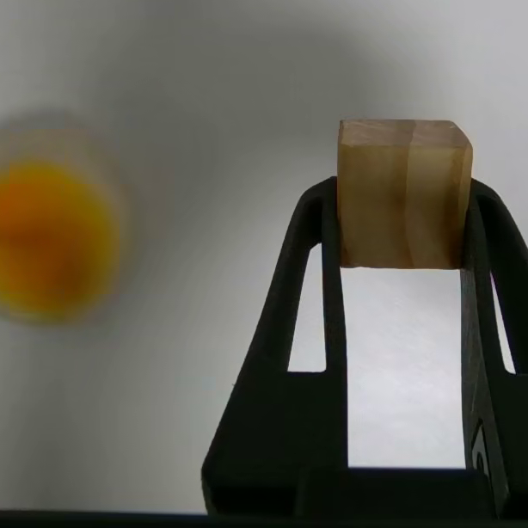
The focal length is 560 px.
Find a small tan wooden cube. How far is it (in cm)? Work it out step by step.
Position in the image: (395, 224)
Edges: (337, 193), (468, 195)
Size in the image = √((468 - 337)² + (195 - 193)²) = 131 px
Real size ≈ 2.9 cm
Depth = focal length · real size / size in the image = 560 · 2.9 / 131 = 12.4 cm
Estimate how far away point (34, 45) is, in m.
0.192
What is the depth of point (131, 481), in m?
0.216
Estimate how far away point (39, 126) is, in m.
0.195
